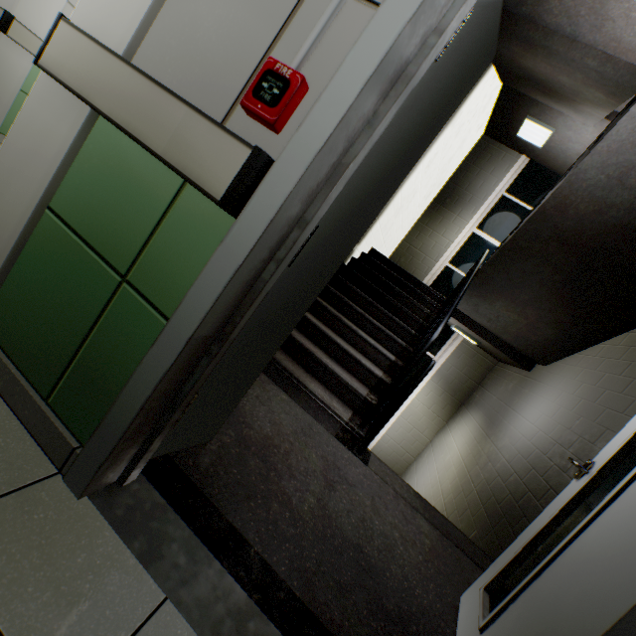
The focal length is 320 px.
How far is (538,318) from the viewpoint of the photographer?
3924 millimetres

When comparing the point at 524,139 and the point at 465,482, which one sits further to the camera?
the point at 524,139

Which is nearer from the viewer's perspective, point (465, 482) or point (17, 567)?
point (17, 567)

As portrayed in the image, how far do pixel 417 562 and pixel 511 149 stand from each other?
7.33 meters

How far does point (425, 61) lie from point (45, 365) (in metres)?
1.50

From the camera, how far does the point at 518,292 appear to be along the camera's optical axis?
12.7ft

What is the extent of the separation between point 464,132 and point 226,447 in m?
5.96

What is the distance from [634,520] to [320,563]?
1136 millimetres

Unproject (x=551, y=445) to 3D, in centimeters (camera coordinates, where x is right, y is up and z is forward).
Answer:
(226, -124, 309)

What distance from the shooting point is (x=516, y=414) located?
4125 millimetres

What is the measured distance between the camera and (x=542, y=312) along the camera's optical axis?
3828 mm

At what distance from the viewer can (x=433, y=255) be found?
6637 millimetres

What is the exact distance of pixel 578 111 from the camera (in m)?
4.18

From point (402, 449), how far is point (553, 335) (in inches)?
153

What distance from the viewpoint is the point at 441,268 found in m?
6.73

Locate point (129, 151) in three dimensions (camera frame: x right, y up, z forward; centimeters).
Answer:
(-59, 52, 100)

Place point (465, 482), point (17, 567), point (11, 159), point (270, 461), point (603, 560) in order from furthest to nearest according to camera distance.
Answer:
point (465, 482) > point (270, 461) > point (11, 159) > point (603, 560) > point (17, 567)

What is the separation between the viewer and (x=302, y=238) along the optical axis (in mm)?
974

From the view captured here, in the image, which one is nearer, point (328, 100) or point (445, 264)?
point (328, 100)

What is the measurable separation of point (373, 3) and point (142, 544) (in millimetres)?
1650

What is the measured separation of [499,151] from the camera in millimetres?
6379

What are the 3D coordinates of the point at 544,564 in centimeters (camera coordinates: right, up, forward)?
(90, -99, 127)

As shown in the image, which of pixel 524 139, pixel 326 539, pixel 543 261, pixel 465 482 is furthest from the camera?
pixel 524 139
